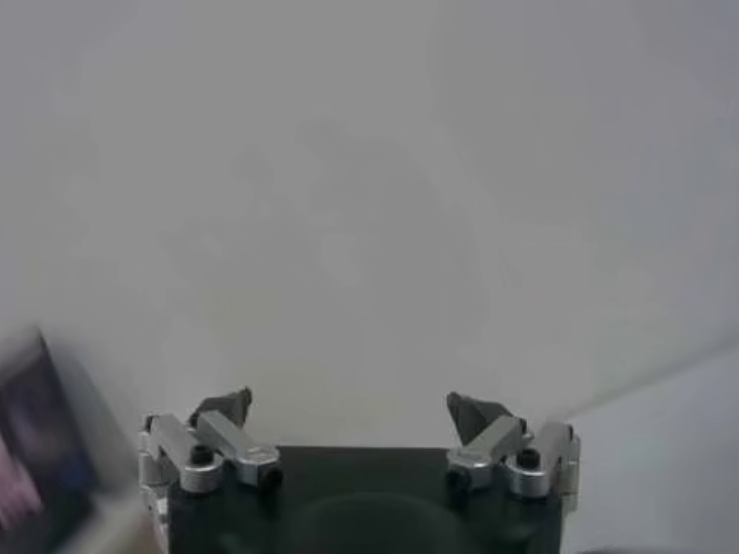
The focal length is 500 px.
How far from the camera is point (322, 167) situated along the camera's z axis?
629 mm

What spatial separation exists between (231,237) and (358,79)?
264 millimetres

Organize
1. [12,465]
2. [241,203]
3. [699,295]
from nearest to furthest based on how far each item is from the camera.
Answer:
[699,295], [241,203], [12,465]

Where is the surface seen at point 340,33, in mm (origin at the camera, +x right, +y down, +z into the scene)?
(-35, -294, 597)

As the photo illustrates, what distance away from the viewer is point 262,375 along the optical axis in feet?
2.274

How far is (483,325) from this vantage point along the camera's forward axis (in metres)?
0.625

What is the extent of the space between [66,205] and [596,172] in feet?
2.371

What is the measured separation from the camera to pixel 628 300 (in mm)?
590

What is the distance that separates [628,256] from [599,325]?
8.6 centimetres

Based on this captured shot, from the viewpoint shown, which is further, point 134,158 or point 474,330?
point 134,158

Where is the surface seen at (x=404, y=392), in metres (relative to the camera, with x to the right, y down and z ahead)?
(0.045, 0.152, 0.658)

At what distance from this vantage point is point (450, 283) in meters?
0.623

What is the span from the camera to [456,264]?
0.619 metres

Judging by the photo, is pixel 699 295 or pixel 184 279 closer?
pixel 699 295

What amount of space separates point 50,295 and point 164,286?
21.0 centimetres

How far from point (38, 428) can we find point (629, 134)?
90.6 centimetres

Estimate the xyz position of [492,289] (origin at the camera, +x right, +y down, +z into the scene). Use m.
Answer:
(0.149, 0.016, 0.616)

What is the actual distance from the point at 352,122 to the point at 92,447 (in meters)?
0.659

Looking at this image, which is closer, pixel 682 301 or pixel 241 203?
pixel 682 301

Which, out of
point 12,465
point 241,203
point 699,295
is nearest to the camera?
point 699,295

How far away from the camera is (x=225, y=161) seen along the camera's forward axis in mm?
652

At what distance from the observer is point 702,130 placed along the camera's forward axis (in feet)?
1.805

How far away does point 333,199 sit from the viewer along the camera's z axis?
24.94 inches
